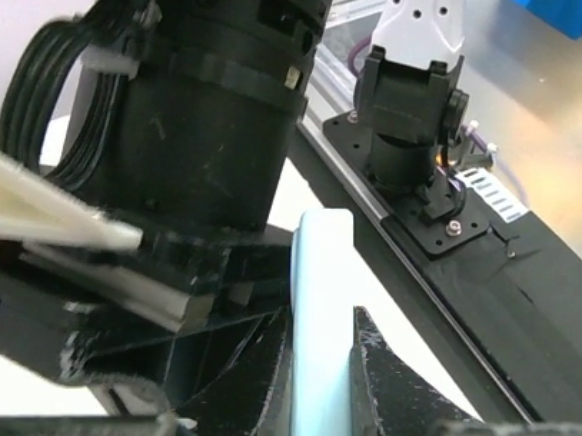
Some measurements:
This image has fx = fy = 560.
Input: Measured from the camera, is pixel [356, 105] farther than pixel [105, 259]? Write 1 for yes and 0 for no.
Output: 1
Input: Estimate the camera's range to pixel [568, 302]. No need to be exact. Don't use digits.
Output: forty-six centimetres
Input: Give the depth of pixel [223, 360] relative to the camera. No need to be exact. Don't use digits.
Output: seventeen centimetres
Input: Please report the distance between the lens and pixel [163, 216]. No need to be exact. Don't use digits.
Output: thirteen centimetres
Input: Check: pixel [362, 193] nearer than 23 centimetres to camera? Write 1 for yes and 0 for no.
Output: 0
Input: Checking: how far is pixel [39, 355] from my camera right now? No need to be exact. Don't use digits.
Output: twelve centimetres
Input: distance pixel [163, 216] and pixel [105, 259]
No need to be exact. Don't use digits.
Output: two centimetres
